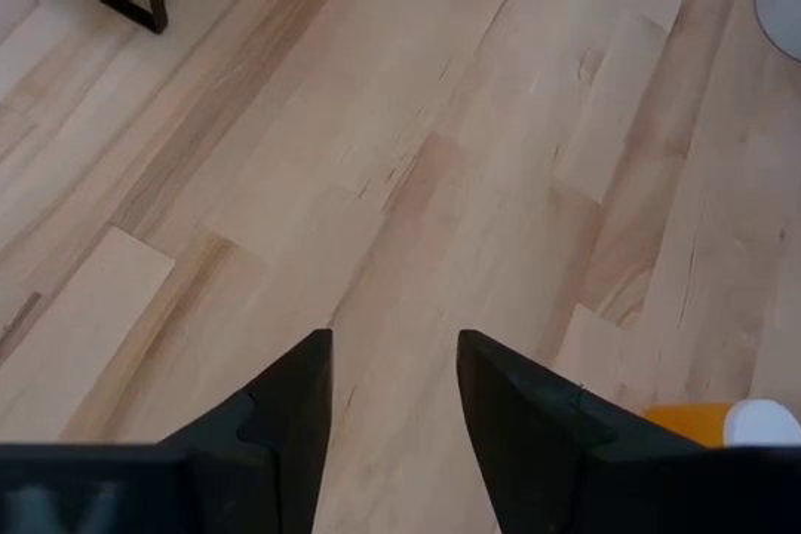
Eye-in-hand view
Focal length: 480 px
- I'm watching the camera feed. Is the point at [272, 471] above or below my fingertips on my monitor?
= below
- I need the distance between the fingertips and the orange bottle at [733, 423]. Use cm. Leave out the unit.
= 24.1
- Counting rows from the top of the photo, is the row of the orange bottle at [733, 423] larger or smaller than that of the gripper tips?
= larger
